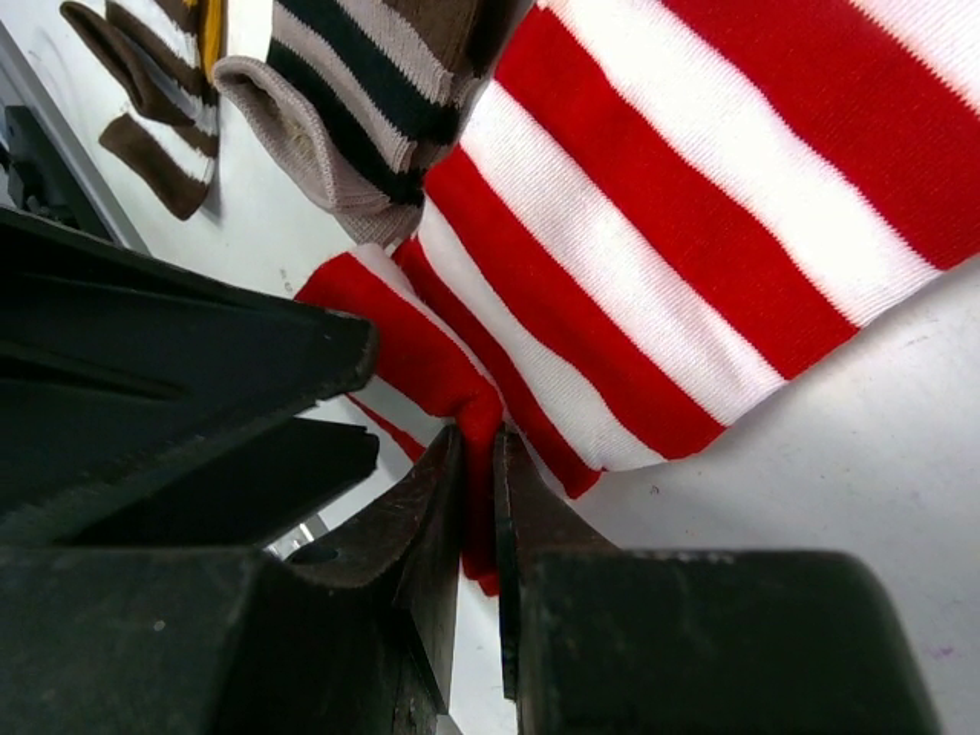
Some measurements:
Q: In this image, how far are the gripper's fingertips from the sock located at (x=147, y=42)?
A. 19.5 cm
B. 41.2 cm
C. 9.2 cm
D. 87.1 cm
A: A
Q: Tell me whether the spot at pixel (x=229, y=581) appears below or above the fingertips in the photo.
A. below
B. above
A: A
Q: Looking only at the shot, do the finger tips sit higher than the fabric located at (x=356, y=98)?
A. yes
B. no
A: B
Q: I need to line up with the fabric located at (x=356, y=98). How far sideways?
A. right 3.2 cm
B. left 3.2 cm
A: B
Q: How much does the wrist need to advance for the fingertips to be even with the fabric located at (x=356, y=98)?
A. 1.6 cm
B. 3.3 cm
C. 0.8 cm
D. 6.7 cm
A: D
